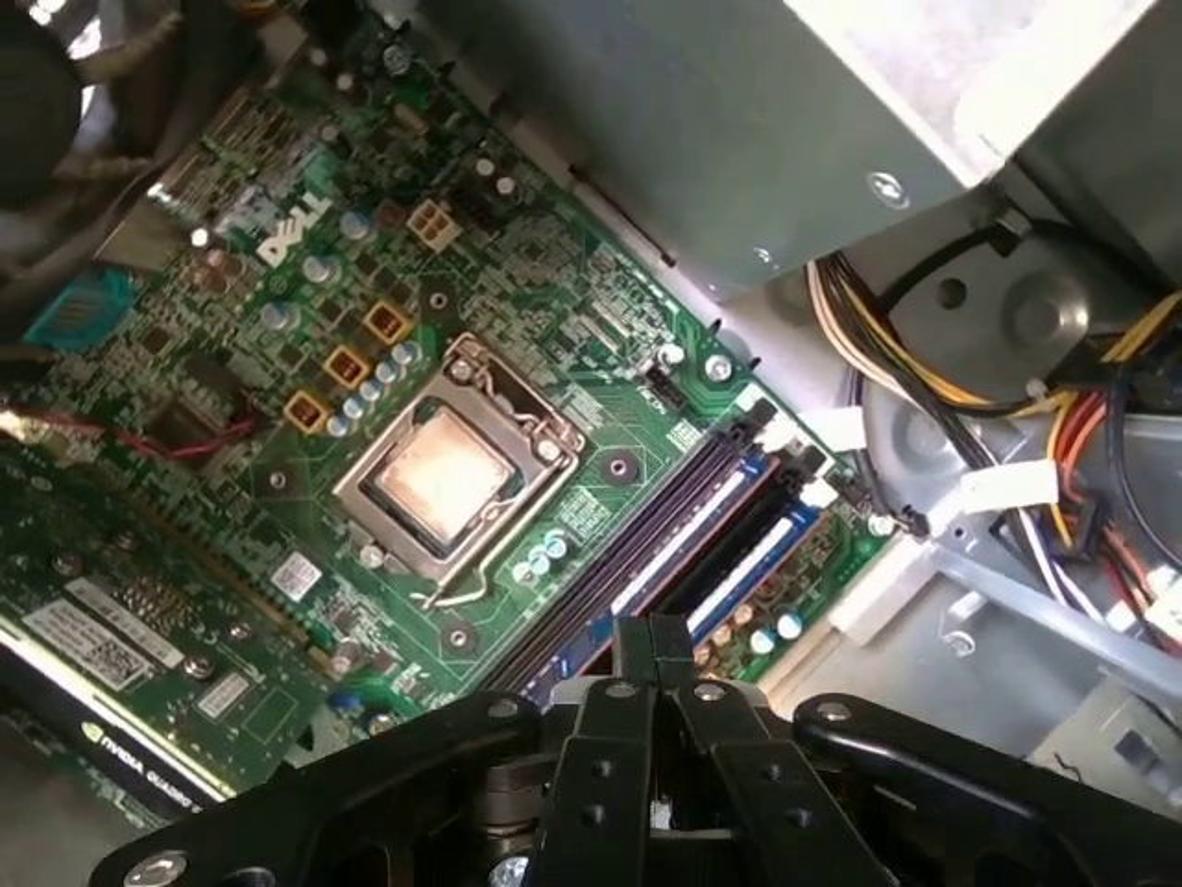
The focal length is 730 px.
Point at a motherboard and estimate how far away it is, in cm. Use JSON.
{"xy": [396, 435], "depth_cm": 22.1}
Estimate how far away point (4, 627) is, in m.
0.158
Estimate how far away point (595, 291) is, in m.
0.223
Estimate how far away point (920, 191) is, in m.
0.091
